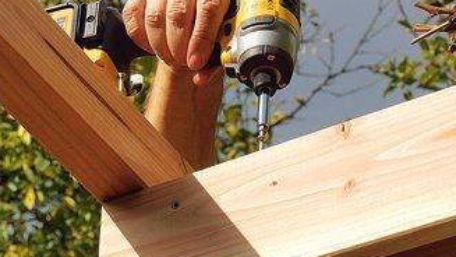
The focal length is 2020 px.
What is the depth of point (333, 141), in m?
1.440
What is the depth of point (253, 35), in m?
1.778
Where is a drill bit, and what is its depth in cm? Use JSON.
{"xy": [262, 119], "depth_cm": 177.7}
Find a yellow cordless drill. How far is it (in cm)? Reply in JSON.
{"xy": [237, 39], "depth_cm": 178.0}
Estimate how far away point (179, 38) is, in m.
1.670
